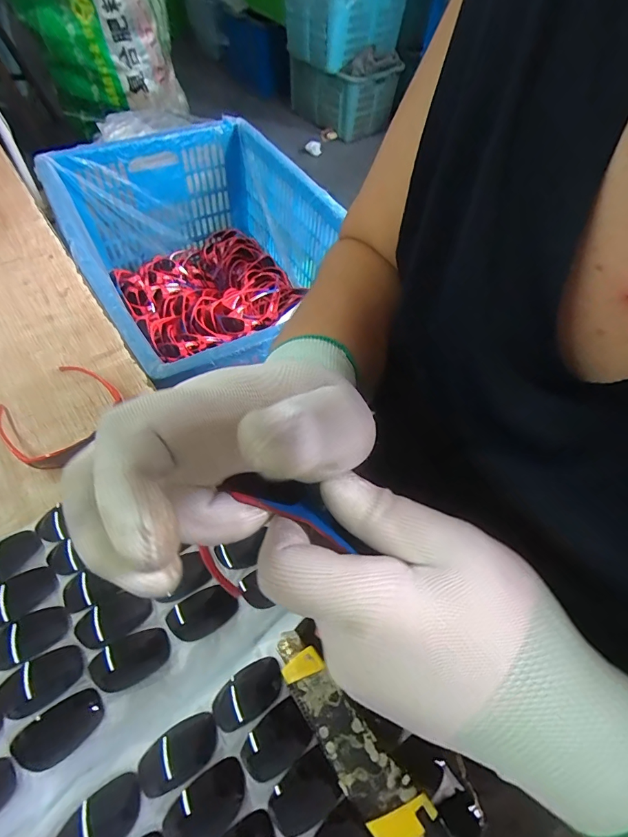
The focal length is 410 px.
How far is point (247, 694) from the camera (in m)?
0.324
